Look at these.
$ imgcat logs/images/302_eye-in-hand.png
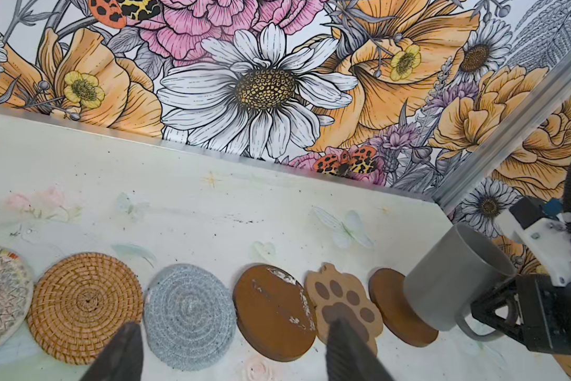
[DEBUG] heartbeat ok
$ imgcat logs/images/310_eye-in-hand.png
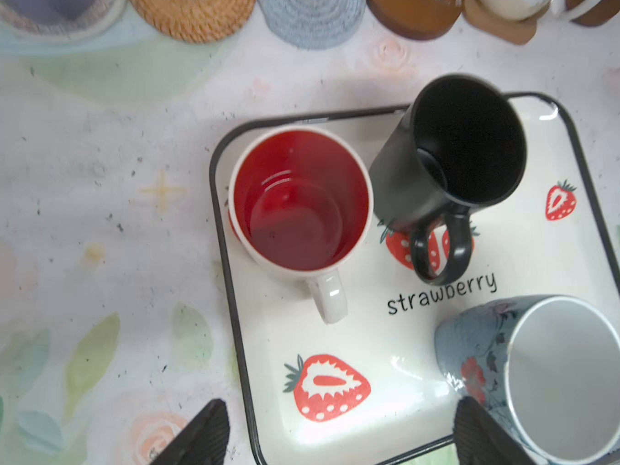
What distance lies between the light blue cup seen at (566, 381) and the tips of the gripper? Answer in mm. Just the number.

181

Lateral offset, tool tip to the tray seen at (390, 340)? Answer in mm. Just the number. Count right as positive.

41

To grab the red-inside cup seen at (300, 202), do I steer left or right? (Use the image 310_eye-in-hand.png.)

left

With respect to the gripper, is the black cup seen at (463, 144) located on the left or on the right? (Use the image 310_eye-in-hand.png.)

right

